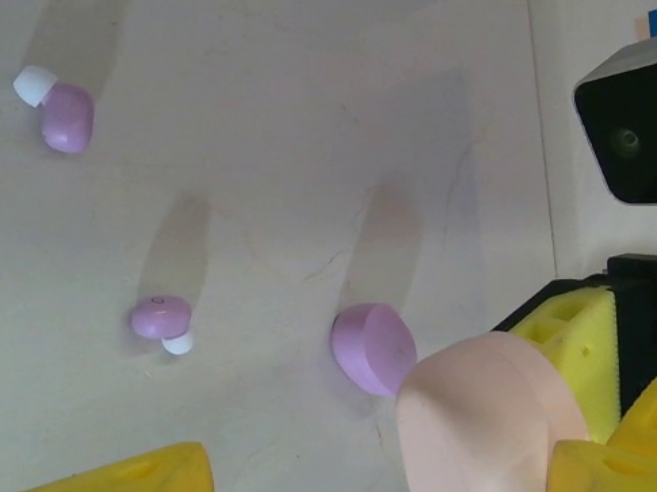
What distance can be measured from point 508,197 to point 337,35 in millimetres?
291

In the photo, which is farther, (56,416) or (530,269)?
(530,269)

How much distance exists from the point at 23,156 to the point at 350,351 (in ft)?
0.56

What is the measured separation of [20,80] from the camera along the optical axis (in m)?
0.17

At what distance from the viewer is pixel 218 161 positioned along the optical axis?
0.24 m

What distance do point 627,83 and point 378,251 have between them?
0.681 feet

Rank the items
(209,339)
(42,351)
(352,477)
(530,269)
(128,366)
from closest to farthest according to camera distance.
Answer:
(42,351)
(128,366)
(209,339)
(352,477)
(530,269)

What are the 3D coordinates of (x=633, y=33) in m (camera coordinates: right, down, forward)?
(0.380, -0.266, 0.644)

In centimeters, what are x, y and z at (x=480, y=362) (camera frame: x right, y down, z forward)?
(3.0, 2.3, 10.1)

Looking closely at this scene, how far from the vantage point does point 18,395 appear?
165 mm

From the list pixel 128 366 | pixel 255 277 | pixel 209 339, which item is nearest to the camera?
pixel 128 366

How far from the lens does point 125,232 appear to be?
19.8 centimetres

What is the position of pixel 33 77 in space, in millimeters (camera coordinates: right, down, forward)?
(-90, -51, 171)

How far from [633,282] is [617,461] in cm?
9.1

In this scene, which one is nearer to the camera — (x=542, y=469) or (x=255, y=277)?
(x=542, y=469)

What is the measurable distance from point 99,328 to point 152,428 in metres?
0.04

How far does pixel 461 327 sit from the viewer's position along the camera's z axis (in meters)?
0.42

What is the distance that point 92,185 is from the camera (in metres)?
0.19

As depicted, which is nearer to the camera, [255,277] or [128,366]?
[128,366]

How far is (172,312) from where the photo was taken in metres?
0.19

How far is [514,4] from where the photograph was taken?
0.61 meters

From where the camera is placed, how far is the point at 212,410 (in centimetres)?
22.0

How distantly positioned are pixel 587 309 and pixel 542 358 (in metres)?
0.05
